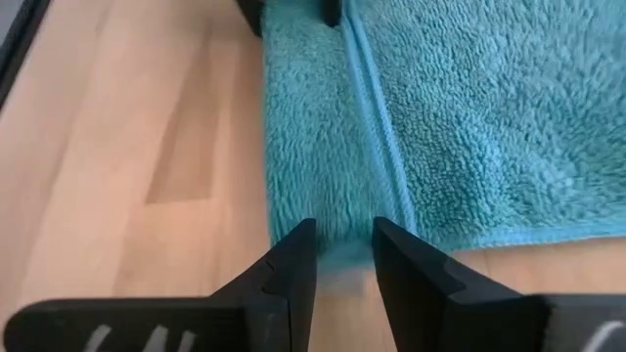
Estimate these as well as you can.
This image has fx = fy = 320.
The camera is separated from the point at (101, 178) by 0.143 meters.
From where the picture was taken, the point at (211, 92) is about 0.154 meters away.
The distance from the camera to the point at (21, 209) is 0.143 meters.
The nearer to the camera, of the point at (469, 124) and the point at (18, 201), is the point at (469, 124).
The z-distance from the camera to the point at (558, 170) is 0.113 meters.
Along the camera's viewing axis, the point at (245, 185) is 0.129 meters out.
